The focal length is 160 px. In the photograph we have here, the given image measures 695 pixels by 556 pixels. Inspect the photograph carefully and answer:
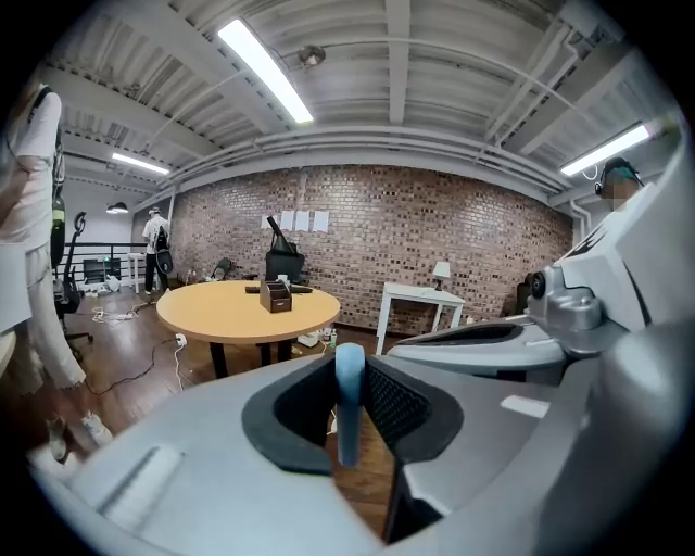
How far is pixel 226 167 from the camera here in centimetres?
256.3

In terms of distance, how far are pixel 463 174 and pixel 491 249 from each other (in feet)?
3.86

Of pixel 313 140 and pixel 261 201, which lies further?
pixel 261 201

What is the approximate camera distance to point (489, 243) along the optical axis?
191.3 cm

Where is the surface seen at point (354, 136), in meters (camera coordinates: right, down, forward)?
(0.089, -1.835, 1.778)

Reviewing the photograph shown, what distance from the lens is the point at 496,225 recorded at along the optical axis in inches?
73.50

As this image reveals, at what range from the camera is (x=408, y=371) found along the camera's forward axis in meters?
0.08

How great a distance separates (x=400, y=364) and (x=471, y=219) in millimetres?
2665

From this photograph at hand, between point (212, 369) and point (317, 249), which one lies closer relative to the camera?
point (212, 369)

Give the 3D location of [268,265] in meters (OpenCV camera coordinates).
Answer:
(-1.040, -0.128, 2.032)

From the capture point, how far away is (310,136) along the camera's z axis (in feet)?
6.16

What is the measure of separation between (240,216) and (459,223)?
3.58m

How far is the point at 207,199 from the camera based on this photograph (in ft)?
8.93

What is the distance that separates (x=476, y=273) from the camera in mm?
1981

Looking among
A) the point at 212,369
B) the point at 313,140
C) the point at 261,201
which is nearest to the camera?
the point at 212,369

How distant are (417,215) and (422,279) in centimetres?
88.5

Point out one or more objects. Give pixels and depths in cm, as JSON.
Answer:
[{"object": "blue utility knife", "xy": [349, 405], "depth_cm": 9.3}, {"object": "box", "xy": [276, 297], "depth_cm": 72.3}]

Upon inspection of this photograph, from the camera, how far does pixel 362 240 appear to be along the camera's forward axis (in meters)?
2.23
